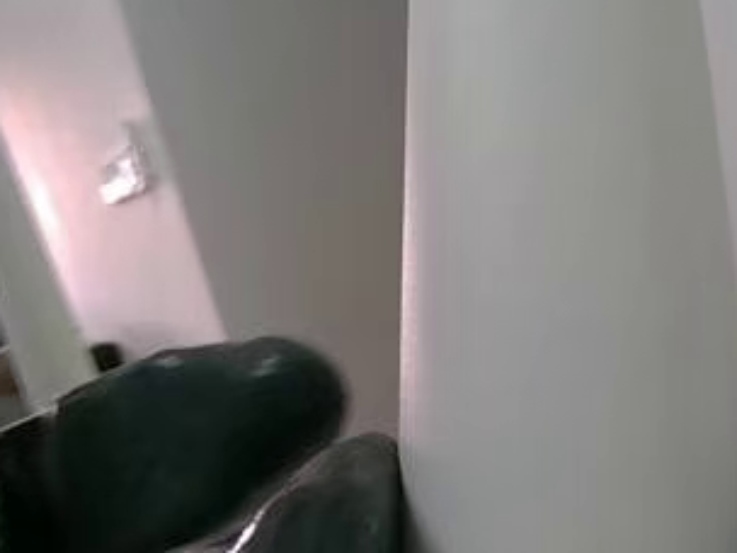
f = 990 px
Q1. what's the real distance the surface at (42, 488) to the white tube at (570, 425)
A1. 11.5 cm.

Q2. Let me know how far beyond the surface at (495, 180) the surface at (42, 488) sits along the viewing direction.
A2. 8.1 cm.

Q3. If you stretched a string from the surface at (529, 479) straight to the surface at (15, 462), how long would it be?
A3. 11.7 cm.

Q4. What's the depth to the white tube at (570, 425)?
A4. 7.4 cm.

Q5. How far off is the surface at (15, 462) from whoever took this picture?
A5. 16.7 cm.

